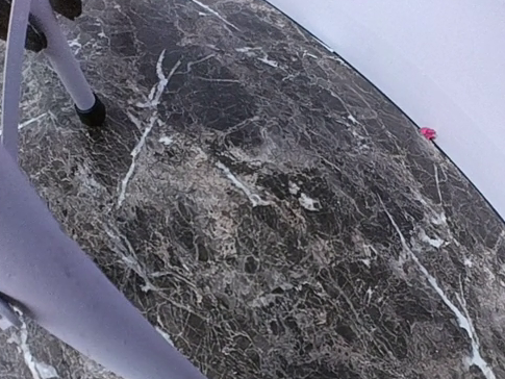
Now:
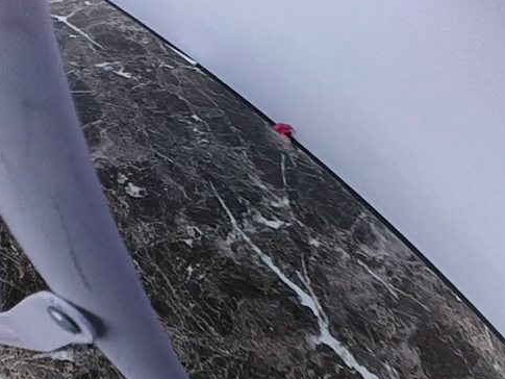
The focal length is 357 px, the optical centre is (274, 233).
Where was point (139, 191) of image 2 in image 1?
[312, 203]
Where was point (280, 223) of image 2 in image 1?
[441, 242]
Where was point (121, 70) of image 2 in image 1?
[265, 57]
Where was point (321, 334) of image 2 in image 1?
[473, 356]
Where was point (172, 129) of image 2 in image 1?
[333, 131]
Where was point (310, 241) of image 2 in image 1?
[465, 261]
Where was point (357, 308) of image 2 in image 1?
[500, 330]
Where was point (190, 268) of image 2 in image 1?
[369, 290]
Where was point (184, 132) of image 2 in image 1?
[345, 136]
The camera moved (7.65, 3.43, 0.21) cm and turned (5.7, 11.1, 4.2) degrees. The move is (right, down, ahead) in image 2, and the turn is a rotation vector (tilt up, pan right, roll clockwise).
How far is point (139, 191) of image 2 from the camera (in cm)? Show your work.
Match in image 1: (312, 203)
Lens distortion: too large to triangulate
Depth ≈ 24.5 cm
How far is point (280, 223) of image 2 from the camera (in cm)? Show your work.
Match in image 1: (441, 242)
Lens distortion: too large to triangulate
Depth ≈ 28.2 cm
